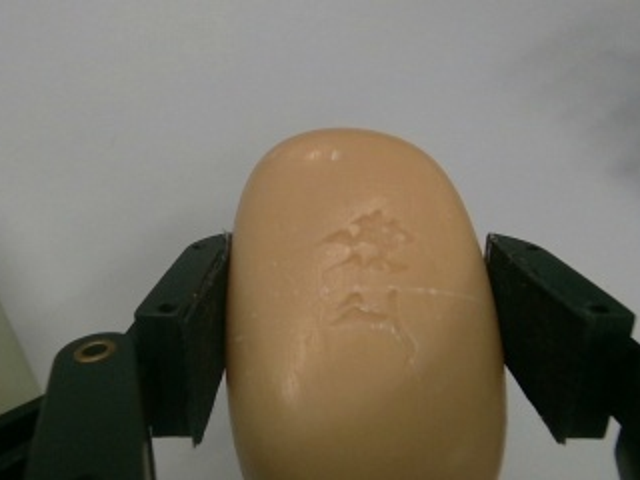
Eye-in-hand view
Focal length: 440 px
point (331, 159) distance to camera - 9 centimeters
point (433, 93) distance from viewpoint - 26 centimeters
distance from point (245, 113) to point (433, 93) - 11 centimeters
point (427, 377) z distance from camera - 7 centimeters
